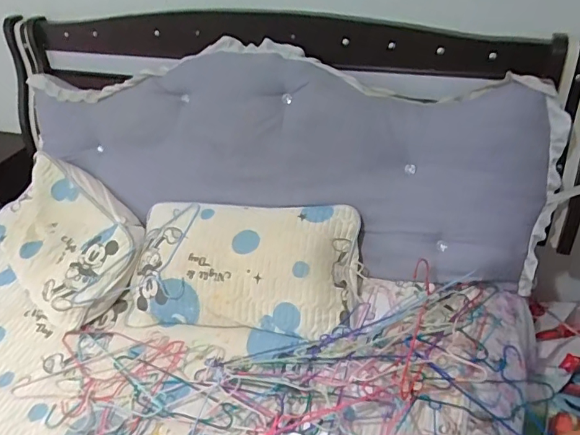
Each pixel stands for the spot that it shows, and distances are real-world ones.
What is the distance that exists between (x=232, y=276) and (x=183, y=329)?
192 mm

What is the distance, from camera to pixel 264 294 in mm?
1203

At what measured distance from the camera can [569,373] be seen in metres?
1.387

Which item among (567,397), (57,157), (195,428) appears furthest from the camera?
(57,157)

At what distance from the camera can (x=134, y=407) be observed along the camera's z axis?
3.564ft

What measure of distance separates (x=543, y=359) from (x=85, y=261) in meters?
1.326

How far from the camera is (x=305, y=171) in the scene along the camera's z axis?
1319 millimetres

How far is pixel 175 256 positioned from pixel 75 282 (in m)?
0.286

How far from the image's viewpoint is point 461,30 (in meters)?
1.240

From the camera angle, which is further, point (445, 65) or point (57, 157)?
point (57, 157)

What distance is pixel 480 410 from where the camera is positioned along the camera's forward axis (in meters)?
0.999

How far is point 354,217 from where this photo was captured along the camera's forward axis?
4.194ft

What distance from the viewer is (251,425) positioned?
1040 mm

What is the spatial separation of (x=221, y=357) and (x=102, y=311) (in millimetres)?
369

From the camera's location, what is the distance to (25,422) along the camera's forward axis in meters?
1.093

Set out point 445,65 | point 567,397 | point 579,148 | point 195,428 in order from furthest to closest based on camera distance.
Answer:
point 567,397 > point 445,65 > point 579,148 > point 195,428

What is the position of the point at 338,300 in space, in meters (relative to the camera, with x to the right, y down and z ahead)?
(0.124, 0.213, 1.198)

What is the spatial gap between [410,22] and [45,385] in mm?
1312

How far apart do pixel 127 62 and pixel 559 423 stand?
1.780m

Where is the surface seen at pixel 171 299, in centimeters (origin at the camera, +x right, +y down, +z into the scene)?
(-31.7, 22.0, 126.1)

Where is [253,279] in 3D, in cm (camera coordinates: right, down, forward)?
(-9.6, 16.0, 122.3)

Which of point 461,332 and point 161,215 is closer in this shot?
point 461,332

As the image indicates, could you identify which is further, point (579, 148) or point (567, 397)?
point (567, 397)
